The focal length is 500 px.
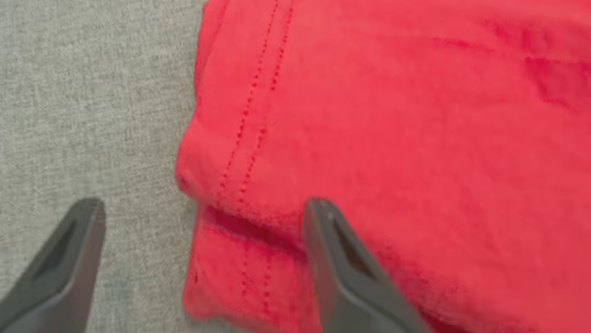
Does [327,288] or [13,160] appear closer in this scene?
[327,288]

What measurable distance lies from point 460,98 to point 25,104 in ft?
0.422

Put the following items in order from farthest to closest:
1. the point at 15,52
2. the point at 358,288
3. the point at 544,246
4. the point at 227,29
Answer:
the point at 15,52, the point at 227,29, the point at 544,246, the point at 358,288

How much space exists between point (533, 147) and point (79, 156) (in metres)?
0.120

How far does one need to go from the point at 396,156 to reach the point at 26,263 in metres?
0.100

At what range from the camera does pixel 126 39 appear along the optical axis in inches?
6.61

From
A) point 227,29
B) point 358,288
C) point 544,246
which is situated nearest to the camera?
point 358,288

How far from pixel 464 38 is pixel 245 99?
0.064 metres

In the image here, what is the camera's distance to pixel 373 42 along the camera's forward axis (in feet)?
0.473

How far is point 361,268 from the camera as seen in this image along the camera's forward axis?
86 mm

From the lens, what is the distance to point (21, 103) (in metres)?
0.150

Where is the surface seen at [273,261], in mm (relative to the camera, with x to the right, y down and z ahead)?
(-5, 21, 112)

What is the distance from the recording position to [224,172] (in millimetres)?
111

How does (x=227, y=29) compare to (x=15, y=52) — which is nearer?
(x=227, y=29)

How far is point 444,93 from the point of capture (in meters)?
0.135

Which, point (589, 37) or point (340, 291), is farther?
point (589, 37)

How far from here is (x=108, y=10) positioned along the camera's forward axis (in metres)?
0.175

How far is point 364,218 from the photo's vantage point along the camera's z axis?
0.111 meters

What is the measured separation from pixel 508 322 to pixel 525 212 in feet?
0.091

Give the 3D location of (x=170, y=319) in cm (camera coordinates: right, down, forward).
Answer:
(-3.1, 3.9, 12.1)

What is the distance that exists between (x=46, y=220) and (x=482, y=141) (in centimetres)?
11.5

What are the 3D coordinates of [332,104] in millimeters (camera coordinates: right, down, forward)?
(8, -15, 128)

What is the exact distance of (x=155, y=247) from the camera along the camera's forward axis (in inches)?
5.11
